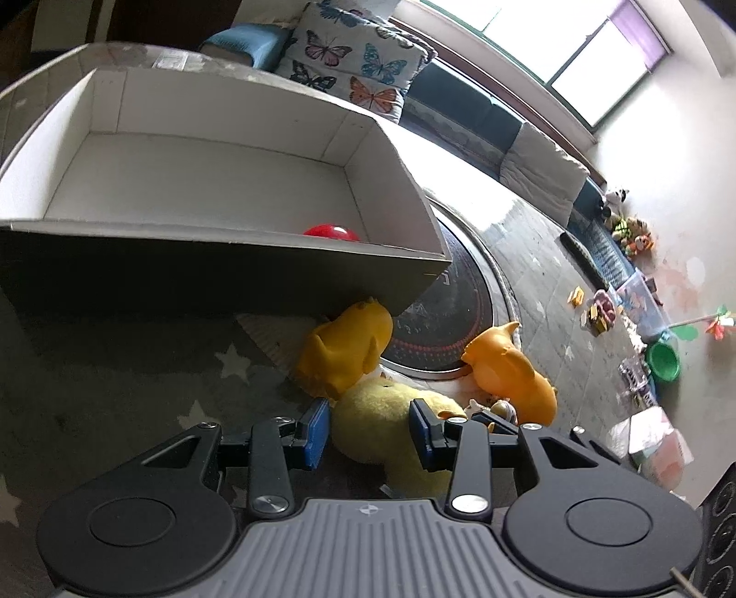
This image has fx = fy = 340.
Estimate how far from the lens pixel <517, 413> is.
23.3 cm, roughly.
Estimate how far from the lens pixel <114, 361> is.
14.5 cm, roughly.
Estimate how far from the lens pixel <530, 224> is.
57.6 cm, roughly.
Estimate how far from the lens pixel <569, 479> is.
6.1 cm, roughly.
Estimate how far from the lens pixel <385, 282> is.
21.0 cm, roughly.
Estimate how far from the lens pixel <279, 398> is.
18.6 cm, roughly.
